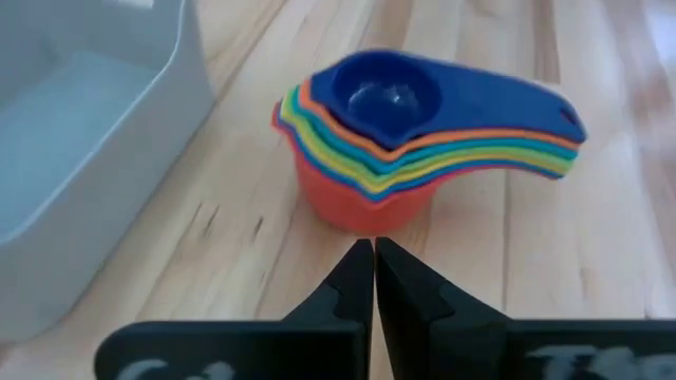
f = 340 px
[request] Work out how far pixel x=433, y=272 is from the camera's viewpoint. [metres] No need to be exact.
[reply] 0.08
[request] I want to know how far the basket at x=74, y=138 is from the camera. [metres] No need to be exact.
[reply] 0.21
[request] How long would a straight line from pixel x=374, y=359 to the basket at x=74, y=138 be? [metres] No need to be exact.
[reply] 0.22
